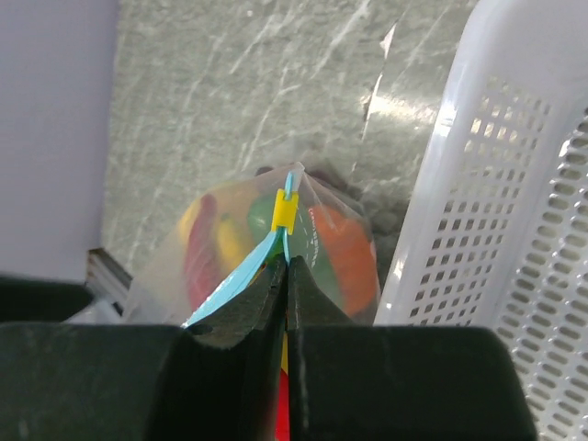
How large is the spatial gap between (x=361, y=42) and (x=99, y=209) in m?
0.610

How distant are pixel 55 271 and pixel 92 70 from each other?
38.3 cm

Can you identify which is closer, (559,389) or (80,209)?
(559,389)

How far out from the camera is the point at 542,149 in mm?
225

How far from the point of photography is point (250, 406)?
0.063 meters

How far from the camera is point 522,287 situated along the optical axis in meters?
0.242

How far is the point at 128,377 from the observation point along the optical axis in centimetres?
3.1

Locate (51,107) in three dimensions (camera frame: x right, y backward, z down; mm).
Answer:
(-411, -589, -182)

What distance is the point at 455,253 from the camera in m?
0.205

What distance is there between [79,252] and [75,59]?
1.173 ft

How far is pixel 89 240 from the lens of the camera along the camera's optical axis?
2.348ft

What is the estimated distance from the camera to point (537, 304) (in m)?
0.237

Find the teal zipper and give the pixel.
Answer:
(241, 277)

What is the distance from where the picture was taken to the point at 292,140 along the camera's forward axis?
0.367m

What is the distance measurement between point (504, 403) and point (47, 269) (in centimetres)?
82.2

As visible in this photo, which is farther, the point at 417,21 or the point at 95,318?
the point at 95,318

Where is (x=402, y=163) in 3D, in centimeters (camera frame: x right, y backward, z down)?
(8.3, -29.5, -4.5)

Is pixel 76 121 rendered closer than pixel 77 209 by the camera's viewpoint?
Yes
